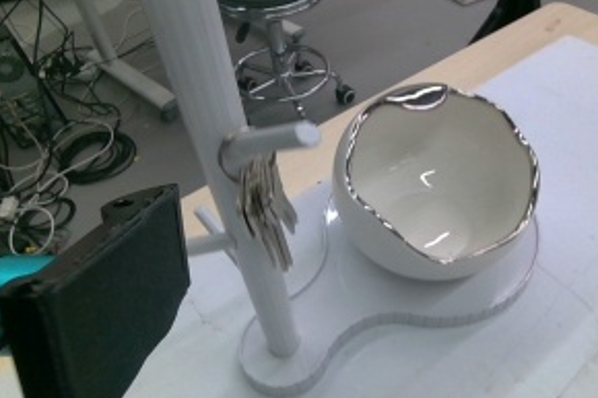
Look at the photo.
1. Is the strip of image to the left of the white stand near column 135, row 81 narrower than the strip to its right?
yes
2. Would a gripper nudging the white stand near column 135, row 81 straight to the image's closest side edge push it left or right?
left
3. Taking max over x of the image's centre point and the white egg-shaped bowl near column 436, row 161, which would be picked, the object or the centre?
the object
